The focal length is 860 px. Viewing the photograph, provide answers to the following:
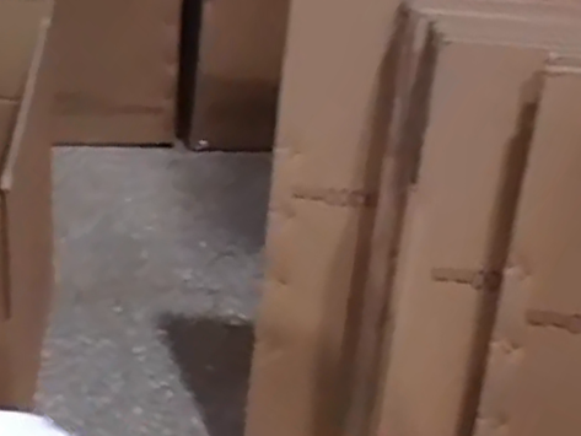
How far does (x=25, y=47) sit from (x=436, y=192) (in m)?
0.555

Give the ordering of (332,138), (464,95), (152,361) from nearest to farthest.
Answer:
1. (464,95)
2. (332,138)
3. (152,361)

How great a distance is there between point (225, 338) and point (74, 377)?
21.5 cm

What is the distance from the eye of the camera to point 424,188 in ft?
2.698

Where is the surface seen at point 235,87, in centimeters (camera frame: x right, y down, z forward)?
(-9.9, -23.3, 153.1)

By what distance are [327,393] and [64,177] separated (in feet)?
1.990

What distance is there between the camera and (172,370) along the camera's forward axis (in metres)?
1.164

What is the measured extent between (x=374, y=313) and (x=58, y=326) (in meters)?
0.496

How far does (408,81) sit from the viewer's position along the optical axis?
2.796 ft

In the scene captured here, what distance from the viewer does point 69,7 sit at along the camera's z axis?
56.41 inches

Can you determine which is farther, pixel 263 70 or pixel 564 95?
pixel 263 70

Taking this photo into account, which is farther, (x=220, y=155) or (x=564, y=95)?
(x=220, y=155)

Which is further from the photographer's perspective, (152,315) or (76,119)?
(76,119)

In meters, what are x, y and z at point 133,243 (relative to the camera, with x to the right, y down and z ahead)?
(-0.247, 0.041, 1.333)

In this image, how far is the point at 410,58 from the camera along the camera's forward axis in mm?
840

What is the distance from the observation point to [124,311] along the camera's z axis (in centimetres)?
121.0

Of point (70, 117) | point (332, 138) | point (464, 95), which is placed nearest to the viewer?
point (464, 95)

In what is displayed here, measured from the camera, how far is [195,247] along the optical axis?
4.445ft

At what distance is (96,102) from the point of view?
150.4 cm

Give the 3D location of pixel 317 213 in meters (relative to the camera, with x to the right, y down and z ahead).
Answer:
(0.027, -0.006, 0.927)

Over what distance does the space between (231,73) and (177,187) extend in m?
0.228

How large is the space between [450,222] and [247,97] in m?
0.785

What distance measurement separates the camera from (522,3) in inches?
33.28
